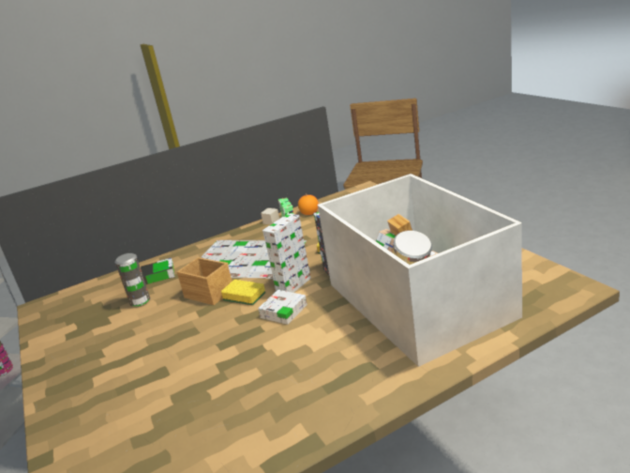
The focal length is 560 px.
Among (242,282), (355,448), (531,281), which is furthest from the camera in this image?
(242,282)

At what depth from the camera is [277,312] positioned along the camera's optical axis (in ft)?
4.191

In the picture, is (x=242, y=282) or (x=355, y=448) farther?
(x=242, y=282)

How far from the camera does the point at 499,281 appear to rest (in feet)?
3.593

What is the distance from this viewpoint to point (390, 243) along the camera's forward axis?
1287 millimetres

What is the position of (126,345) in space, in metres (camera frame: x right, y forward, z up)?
(-0.435, 1.307, -0.252)

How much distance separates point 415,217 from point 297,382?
547 mm

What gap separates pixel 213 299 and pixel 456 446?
3.929 ft

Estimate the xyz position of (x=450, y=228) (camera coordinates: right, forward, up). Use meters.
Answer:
(0.314, 1.290, 0.018)

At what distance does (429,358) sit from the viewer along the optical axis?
3.561 ft

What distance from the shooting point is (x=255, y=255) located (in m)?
1.611

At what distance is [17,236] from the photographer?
177.1cm

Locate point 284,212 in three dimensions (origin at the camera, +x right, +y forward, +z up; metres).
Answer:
(-0.091, 1.668, 0.071)

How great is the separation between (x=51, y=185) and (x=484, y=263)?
136.6 centimetres

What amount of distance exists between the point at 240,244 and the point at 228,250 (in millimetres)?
43

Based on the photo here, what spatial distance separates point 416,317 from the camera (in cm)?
103.4

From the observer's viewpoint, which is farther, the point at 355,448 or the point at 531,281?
the point at 531,281

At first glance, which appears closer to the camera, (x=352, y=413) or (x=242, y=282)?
(x=352, y=413)

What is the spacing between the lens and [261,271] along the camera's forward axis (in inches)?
59.86

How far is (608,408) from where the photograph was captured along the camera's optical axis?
211.2cm

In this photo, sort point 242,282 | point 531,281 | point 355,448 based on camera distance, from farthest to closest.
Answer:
point 242,282 → point 531,281 → point 355,448

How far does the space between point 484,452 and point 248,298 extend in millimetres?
1195

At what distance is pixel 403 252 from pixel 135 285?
688 mm
